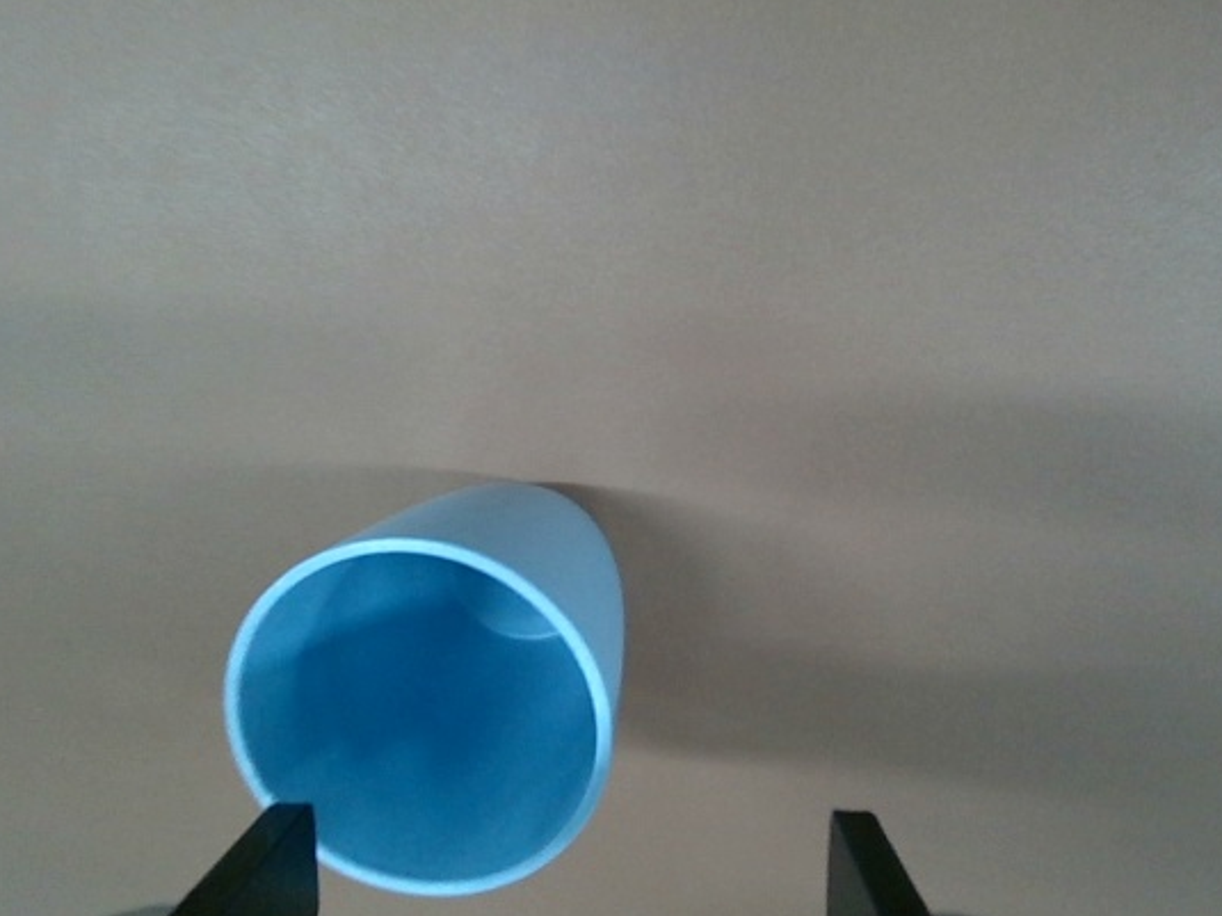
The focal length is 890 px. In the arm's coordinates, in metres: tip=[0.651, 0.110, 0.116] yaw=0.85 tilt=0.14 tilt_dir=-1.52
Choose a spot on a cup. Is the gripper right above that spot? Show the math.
Cup: pixel (423, 713)
Where the gripper would land: (591, 788)
Offset right in the image ≈ -0.052 m
Offset up in the image ≈ -0.009 m (measured parallel to the ground, though from here the point appears above the landing spot)
Image right, in the arm's axes = (cos(yaw), sin(yaw)) = (cos(0.85), sin(0.85)) = (0.660, 0.751)
Image up, in the arm's axes = (-sin(yaw), cos(yaw)) = (-0.751, 0.660)
Move = offset right * image right + offset up * image up = -0.052 * (0.660, 0.751) + (-0.009) * (-0.751, 0.660) = (-0.028, -0.045) m
New position = tip + move = (0.651, 0.110) + (-0.028, -0.045) = (0.623, 0.065) m
Length of the move = sqrt((-0.028)^2 + (-0.045)^2) = 0.053 m
Lined up (within 0.02 m)? 0.053 >= 0.02, so no
